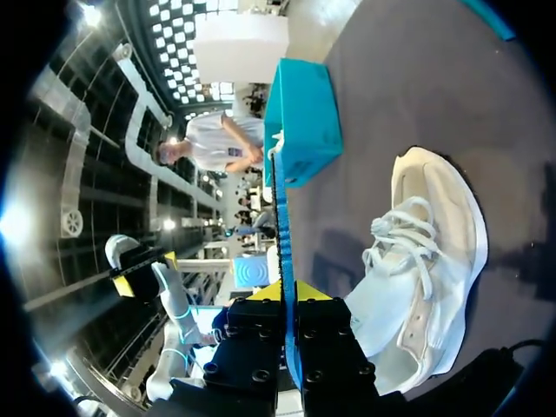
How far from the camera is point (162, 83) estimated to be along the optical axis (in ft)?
13.27

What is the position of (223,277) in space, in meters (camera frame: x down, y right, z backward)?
(2.326, -2.413, -6.051)

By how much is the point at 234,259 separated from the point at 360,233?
124.25 inches

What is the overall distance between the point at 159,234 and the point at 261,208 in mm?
4268

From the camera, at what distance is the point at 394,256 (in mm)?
133

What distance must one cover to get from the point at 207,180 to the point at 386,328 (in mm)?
7814

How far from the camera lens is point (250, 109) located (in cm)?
558.2

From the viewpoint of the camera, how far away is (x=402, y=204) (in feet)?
0.46

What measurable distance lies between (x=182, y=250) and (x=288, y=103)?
772.7 cm

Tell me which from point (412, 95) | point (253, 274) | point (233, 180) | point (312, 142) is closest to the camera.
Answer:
point (412, 95)

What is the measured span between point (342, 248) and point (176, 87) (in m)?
7.47

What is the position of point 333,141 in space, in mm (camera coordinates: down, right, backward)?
(-161, 96, -378)

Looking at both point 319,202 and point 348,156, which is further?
point 319,202

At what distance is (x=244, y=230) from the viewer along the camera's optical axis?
3.52 metres

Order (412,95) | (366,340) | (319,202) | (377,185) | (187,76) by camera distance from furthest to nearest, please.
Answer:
(187,76) → (319,202) → (377,185) → (412,95) → (366,340)

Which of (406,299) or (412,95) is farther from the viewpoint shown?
(412,95)

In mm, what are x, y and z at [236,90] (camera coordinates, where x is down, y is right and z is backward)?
(-4278, -1862, -5138)

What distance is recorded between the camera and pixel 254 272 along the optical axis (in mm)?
3203

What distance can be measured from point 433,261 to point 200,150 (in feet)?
4.38

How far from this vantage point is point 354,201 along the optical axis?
36.0cm

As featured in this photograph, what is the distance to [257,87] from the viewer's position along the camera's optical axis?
16.985ft

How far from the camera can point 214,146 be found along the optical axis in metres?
1.10

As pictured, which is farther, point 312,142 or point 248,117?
point 248,117
